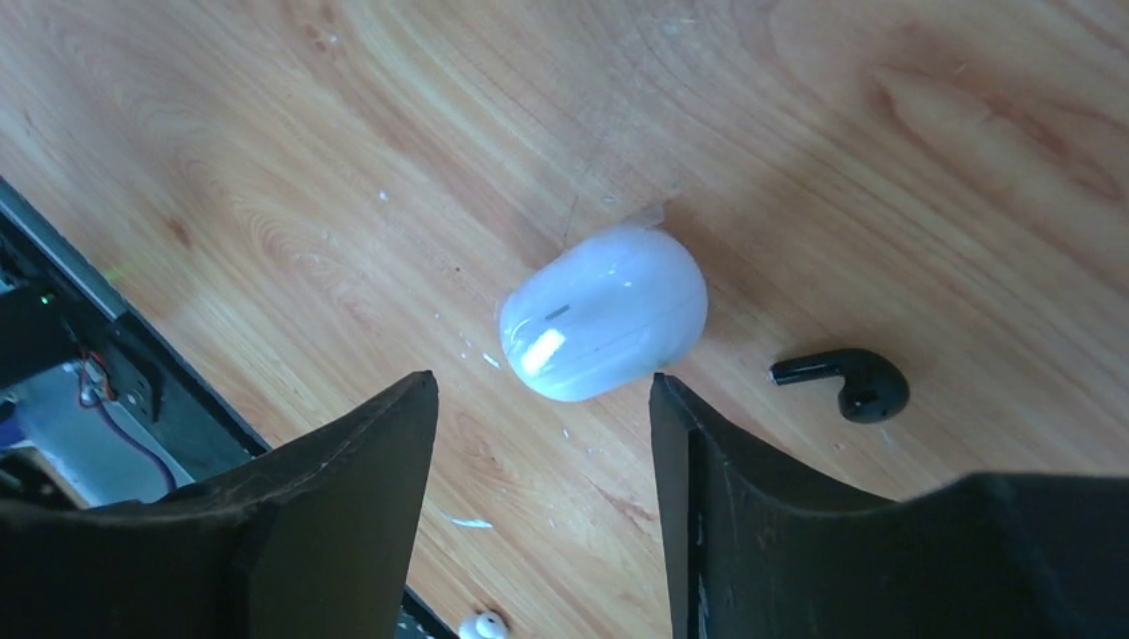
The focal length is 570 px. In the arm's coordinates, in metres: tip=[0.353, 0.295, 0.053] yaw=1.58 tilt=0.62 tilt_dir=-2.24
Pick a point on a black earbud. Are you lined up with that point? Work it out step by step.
Black earbud: pixel (852, 381)
Going straight down, the gripper lands at: (551, 369)
Gap right in the image ≈ 0.072 m
Gap up in the image ≈ 0.006 m, after correcting for the viewing angle (in raw pixels, the point is below the landing spot)
Image right, in the arm's axes = (cos(yaw), sin(yaw)) = (cos(1.58), sin(1.58)) = (-0.009, 1.000)
Image up, in the arm's axes = (-sin(yaw), cos(yaw)) = (-1.000, -0.009)
Move = gap right × image right + gap up × image up = 0.072 × (-0.009, 1.000) + 0.006 × (-1.000, -0.009) = (-0.007, 0.072) m
Target = tip + move = (0.353, 0.295) + (-0.007, 0.072) = (0.346, 0.367) m
Distance to move = √((-0.007)² + 0.072²) = 0.072 m
Lined up (within 0.02 m)? 0.072 ≥ 0.02, so no
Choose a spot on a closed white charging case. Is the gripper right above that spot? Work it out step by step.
Closed white charging case: pixel (603, 312)
Going straight down, the gripper lands at: (551, 369)
Gap right in the image ≈ 0.013 m
Gap up in the image ≈ 0.019 m
Image right, in the arm's axes = (cos(yaw), sin(yaw)) = (cos(1.58), sin(1.58)) = (-0.009, 1.000)
Image up, in the arm's axes = (-sin(yaw), cos(yaw)) = (-1.000, -0.009)
Move = gap right × image right + gap up × image up = 0.013 × (-0.009, 1.000) + 0.019 × (-1.000, -0.009) = (-0.019, 0.013) m
Target = tip + move = (0.353, 0.295) + (-0.019, 0.013) = (0.334, 0.308) m
Distance to move = √((-0.019)² + 0.013²) = 0.023 m
Lined up (within 0.02 m)? 0.023 ≥ 0.02, so no
